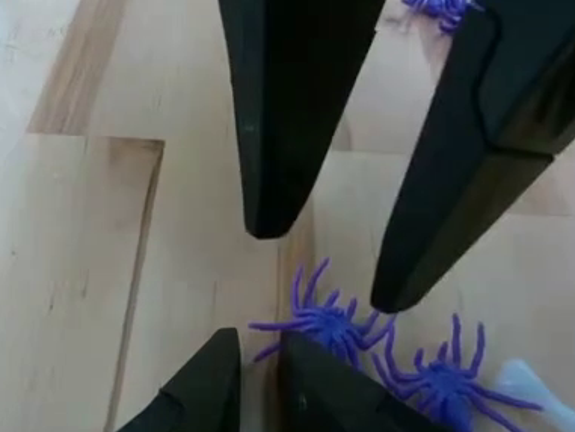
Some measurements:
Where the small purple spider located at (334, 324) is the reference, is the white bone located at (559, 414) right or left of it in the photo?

right

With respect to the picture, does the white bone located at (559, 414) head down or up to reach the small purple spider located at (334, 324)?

up

